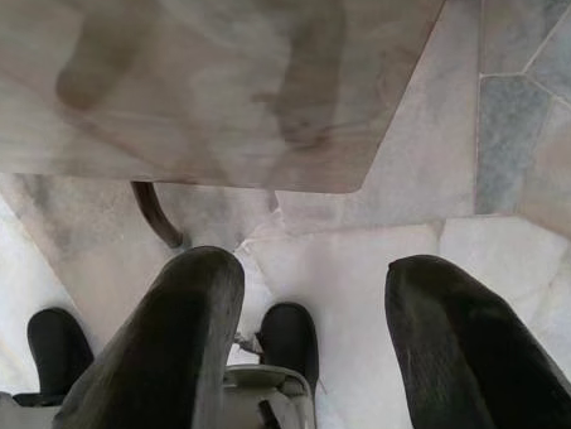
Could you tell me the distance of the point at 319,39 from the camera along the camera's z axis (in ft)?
0.514

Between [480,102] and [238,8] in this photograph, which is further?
[480,102]

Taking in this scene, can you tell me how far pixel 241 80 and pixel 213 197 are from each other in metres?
0.477

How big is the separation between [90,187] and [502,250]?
1.752 ft

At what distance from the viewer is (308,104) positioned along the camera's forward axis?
204 mm

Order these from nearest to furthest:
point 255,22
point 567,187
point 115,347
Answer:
point 115,347 → point 255,22 → point 567,187

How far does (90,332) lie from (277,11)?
2.027 feet

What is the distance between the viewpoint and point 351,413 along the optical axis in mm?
633

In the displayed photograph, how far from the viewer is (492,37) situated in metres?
0.633

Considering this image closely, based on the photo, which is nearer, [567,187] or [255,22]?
[255,22]

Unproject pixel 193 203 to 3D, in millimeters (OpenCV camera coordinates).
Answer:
(-119, -13, 658)

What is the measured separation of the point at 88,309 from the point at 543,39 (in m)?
0.669

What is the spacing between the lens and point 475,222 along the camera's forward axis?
0.633m

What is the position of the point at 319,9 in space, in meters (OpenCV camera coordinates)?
(0.009, -0.055, 0.140)

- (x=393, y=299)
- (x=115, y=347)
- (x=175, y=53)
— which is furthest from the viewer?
(x=175, y=53)

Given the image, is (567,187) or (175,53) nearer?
(175,53)

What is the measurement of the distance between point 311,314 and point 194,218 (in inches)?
7.66

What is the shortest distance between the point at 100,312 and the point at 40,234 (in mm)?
131

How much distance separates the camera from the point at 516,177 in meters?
0.631

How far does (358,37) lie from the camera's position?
0.154 meters

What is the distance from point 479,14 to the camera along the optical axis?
0.634 m

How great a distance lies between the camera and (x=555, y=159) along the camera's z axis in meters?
0.628

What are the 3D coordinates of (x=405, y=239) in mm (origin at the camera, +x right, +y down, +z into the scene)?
(150, 32, 638)
